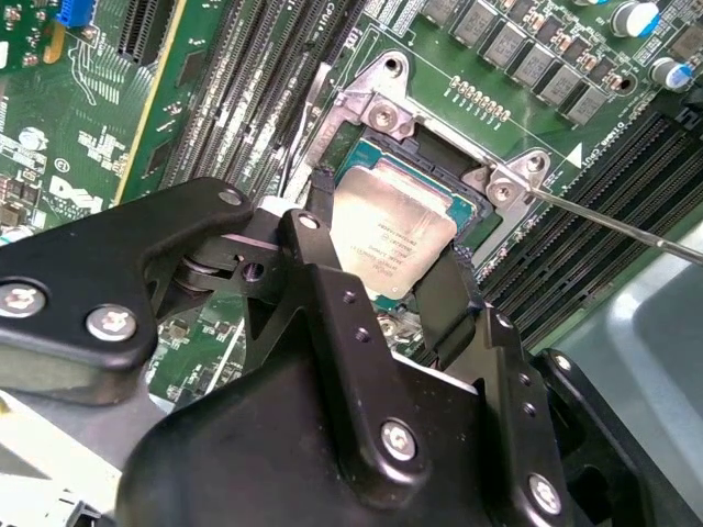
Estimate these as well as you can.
### I want to know how far the cpu near (390, 236) is from the camera.
0.145 m

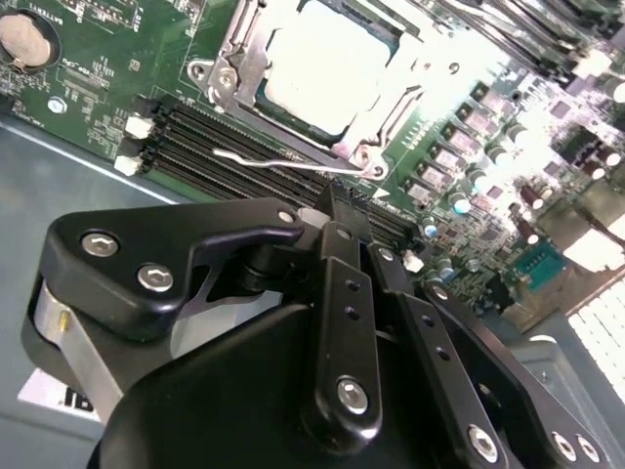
### I want to know how far the spot at (610, 298) is from the camera.
0.180 m

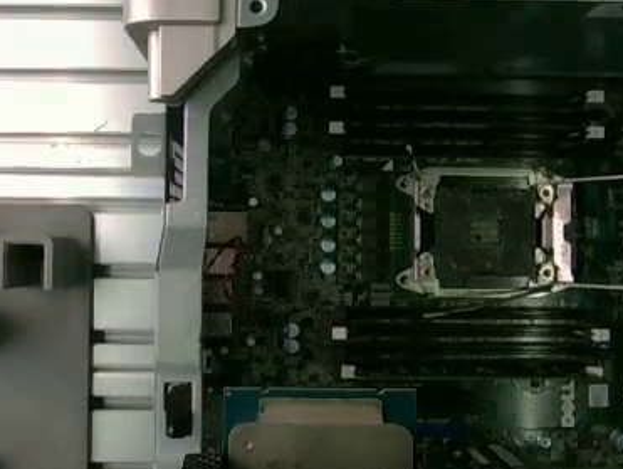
### I want to know how far the cpu socket near (486, 229) is from the camera.
0.392 m

